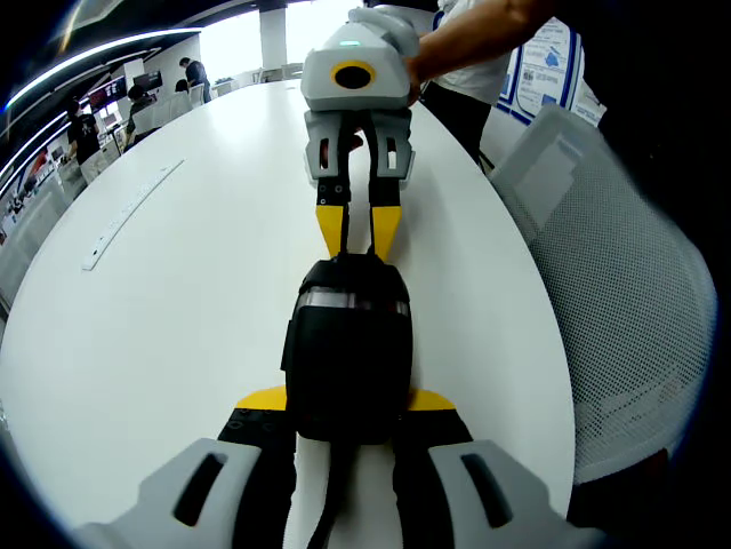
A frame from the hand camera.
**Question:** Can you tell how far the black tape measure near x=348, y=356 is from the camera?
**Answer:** Roughly 73 millimeters

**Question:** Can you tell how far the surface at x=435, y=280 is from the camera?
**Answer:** Roughly 196 millimeters

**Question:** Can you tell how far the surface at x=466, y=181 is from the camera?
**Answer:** Roughly 313 millimeters

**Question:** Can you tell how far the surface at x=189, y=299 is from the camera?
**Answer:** Roughly 172 millimeters

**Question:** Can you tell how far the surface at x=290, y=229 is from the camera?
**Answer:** Roughly 227 millimeters

